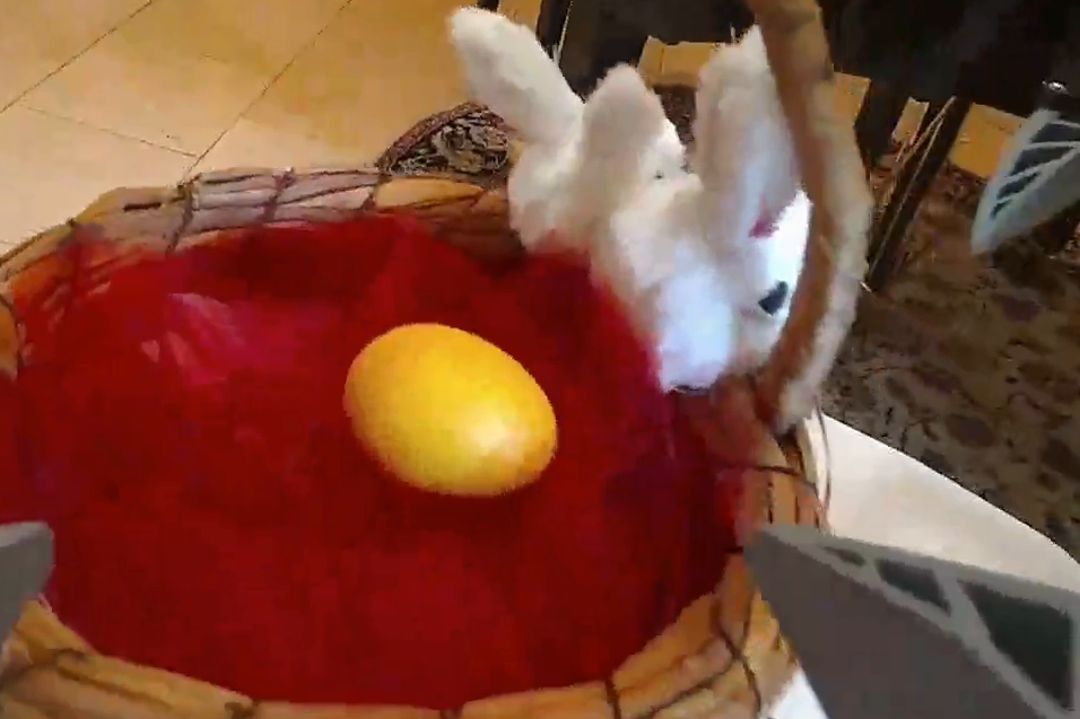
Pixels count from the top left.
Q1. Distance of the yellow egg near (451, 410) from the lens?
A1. Depth: 26 centimetres.

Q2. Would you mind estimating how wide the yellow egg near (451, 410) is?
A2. Just about 5 centimetres.

